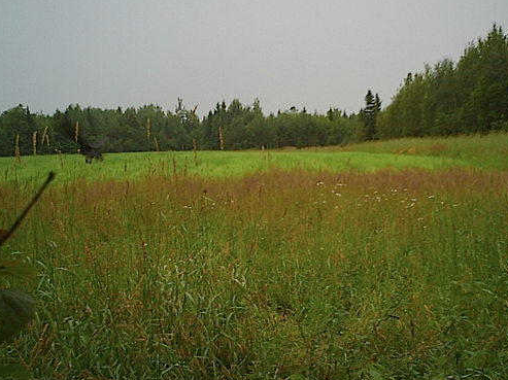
Q: How far does the camera sit from the dark animal in field?
A: About 14.7 feet.
